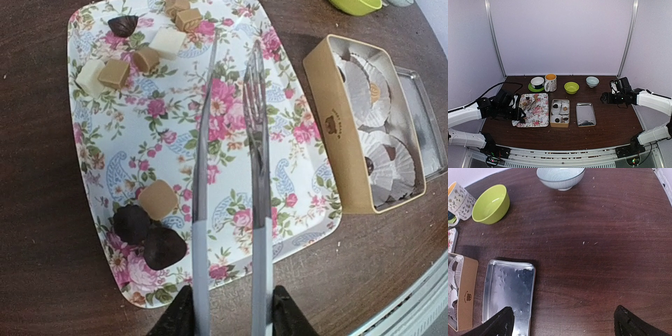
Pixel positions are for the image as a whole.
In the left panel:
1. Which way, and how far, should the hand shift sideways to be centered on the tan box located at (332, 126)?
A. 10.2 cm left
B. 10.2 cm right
B
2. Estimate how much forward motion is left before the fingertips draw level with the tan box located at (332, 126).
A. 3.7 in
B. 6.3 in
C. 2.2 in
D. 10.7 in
B
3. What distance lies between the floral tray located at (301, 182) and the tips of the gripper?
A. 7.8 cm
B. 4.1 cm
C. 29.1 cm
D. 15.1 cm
D
